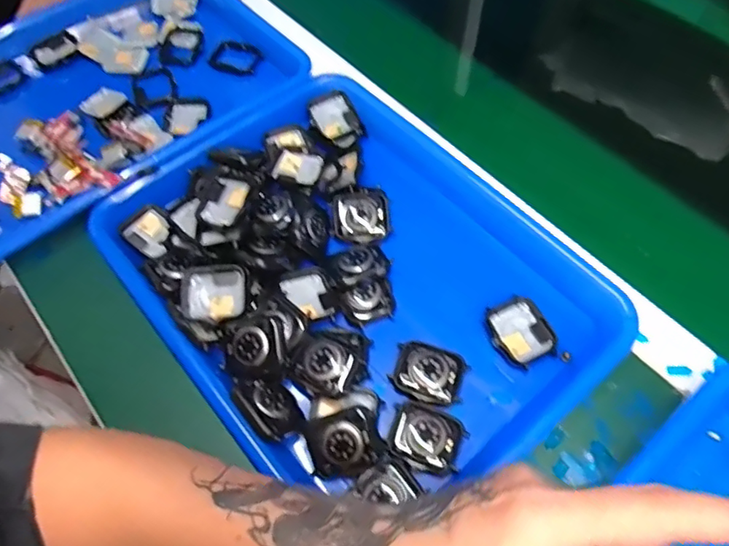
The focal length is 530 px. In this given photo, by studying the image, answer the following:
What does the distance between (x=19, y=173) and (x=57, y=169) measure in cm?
4.0

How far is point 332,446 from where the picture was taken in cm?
31.2

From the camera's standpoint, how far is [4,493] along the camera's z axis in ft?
0.849

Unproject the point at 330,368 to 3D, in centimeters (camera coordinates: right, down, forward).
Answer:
(-2.1, 6.0, 33.3)

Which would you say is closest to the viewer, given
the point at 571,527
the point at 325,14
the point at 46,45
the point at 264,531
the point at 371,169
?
the point at 571,527

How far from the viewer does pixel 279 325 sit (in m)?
0.339

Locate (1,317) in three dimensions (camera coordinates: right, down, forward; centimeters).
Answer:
(-84.1, 10.2, 121.8)

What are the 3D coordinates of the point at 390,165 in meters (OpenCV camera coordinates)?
(0.021, -0.089, 0.436)

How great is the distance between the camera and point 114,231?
0.391 metres

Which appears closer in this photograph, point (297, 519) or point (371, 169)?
point (297, 519)

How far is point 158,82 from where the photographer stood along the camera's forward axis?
47.9 centimetres

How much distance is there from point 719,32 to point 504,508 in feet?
2.616

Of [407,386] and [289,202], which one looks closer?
[407,386]

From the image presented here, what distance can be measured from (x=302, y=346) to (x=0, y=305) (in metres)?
1.164

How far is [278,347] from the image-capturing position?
13.17 inches

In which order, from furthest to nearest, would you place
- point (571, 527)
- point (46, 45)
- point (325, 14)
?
point (325, 14) → point (46, 45) → point (571, 527)

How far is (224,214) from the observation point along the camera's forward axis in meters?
0.389

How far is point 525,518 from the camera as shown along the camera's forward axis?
185 millimetres

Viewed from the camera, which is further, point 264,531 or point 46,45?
point 46,45

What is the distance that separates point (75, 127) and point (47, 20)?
0.474 feet

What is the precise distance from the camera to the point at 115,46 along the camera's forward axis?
504mm

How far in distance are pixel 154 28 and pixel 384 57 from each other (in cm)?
40.5

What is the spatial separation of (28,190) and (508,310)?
15.36 inches
